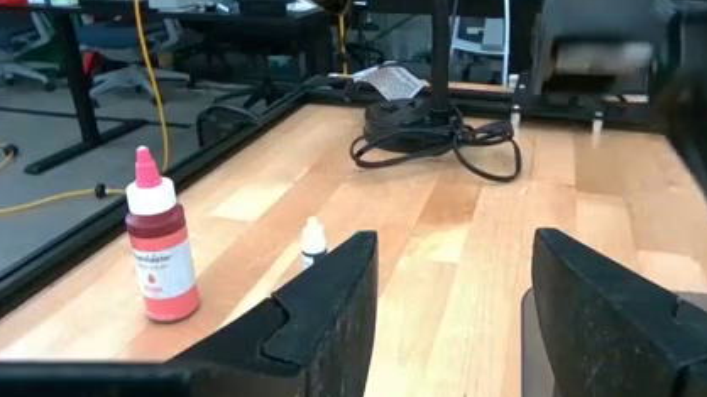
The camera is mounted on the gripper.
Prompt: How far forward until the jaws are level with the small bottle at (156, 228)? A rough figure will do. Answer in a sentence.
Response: Ignoring sideways offset, the small bottle at (156, 228) is ahead of the fingertips along the gripper's pointing direction by 21 cm.

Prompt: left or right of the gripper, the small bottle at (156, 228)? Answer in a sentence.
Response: In this image, the small bottle at (156, 228) sits on the gripper's left.

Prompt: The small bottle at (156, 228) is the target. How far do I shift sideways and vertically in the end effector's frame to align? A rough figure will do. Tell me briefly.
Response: The gripper should go 17 cm left and 10 cm down.

